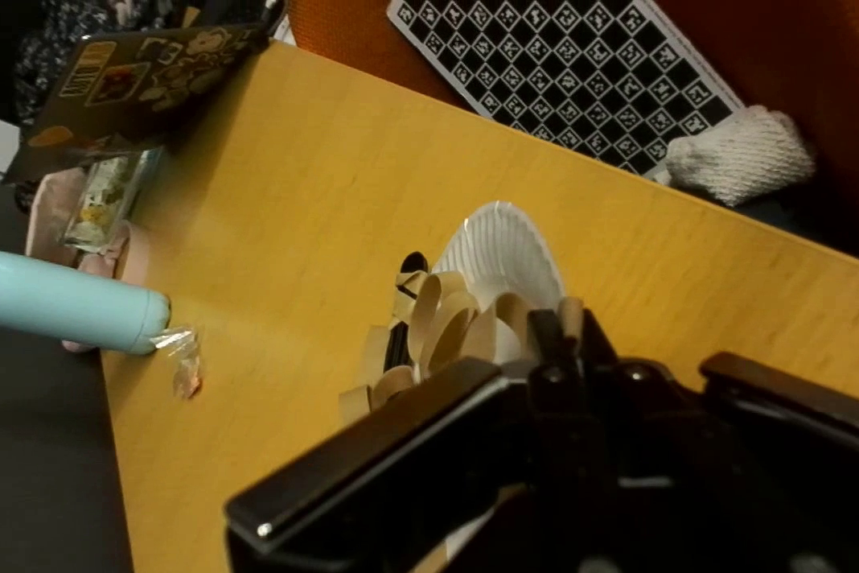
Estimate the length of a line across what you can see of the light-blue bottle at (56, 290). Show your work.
Real span ≈ 6.6 cm
Opposite edges: (46, 334), (62, 265)
Apparent span = √((62 - 46)² + (334 - 265)²) = 71 px
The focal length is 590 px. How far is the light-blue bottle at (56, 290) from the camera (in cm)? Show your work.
Depth = focal length · real span / apparent span = 590 · 6.6 / 71 = 54.8 cm
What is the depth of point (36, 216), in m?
0.871
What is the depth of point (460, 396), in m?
0.116
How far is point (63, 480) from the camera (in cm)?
58.5
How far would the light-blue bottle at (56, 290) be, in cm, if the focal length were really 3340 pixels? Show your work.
Depth = focal length · real span / apparent span = 3340 · 6.6 / 71 = 310.5 cm
